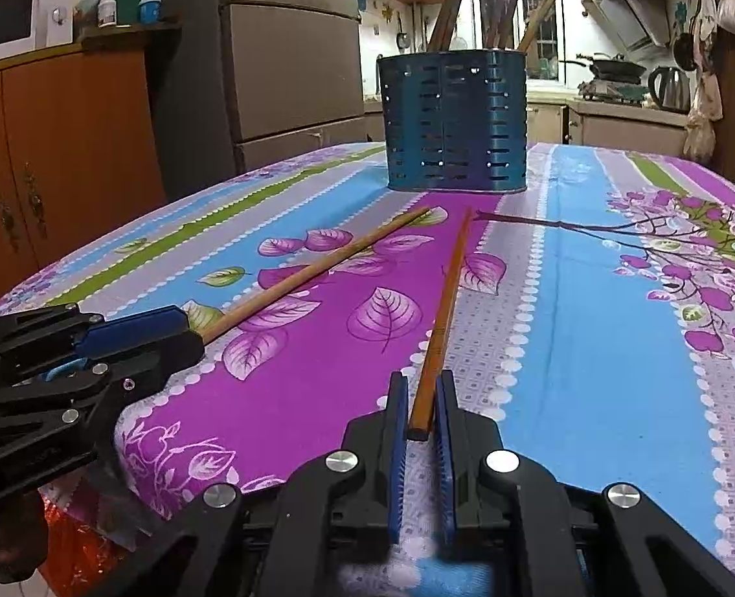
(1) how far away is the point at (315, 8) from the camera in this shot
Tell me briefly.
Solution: Close to 90.6 centimeters.
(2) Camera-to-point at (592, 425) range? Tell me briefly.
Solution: Around 10.8 centimeters.
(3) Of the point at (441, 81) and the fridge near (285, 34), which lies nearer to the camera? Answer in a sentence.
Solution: The point at (441, 81) is closest.
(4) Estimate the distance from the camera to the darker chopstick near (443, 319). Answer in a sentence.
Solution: The depth is 17.1 centimeters.
